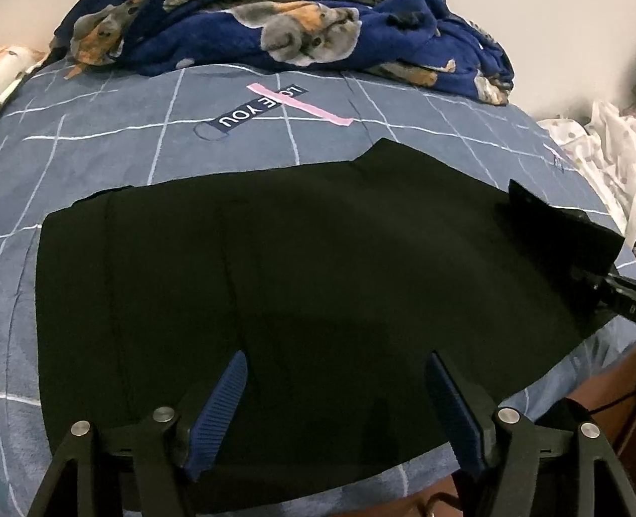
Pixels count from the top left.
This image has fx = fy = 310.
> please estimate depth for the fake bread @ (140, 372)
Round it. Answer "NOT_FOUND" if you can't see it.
NOT_FOUND
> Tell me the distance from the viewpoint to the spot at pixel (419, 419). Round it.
14 cm
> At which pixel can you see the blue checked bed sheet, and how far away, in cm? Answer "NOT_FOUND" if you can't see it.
(133, 132), 24 cm
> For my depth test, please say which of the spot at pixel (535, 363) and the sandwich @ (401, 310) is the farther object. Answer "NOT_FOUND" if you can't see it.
NOT_FOUND
